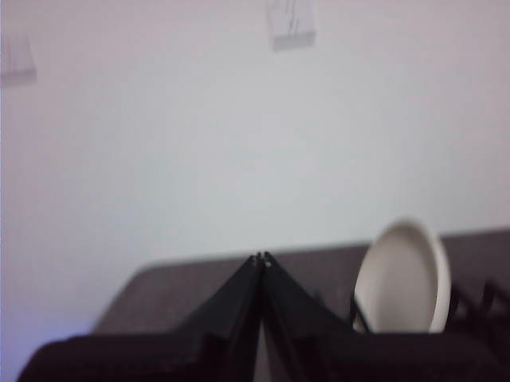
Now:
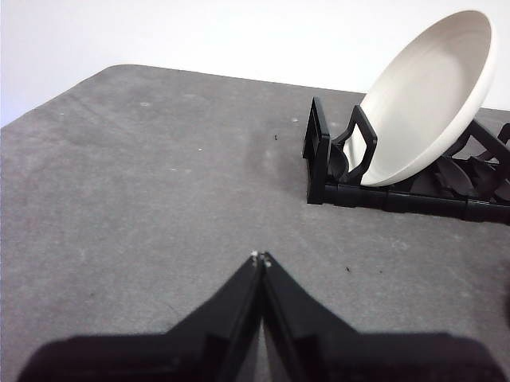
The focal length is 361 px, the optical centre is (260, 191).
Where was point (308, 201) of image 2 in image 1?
out of view
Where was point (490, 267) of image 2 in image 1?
out of view
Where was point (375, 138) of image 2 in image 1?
hidden
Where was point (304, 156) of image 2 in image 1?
hidden
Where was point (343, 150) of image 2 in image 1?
hidden
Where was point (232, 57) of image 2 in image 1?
[238, 239]
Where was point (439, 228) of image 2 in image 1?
out of view
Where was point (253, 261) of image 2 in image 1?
on the gripper
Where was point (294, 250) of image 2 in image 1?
out of view
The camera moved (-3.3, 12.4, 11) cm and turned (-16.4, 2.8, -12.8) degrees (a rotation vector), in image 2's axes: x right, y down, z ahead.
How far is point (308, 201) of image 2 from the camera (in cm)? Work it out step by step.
In image 1: out of view, so can't triangulate
Depth ≈ 37.9 cm
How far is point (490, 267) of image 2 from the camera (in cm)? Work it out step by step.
In image 1: out of view, so can't triangulate
Depth ≈ 32.3 cm
